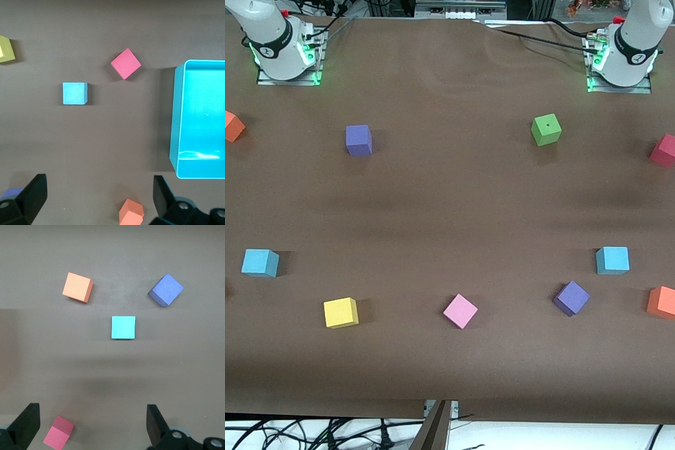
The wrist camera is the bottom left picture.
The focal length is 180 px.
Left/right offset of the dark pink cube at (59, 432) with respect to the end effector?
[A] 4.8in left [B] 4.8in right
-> [A] 4.8in left
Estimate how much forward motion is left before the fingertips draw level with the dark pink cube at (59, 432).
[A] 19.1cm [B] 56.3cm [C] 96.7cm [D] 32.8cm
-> [D] 32.8cm
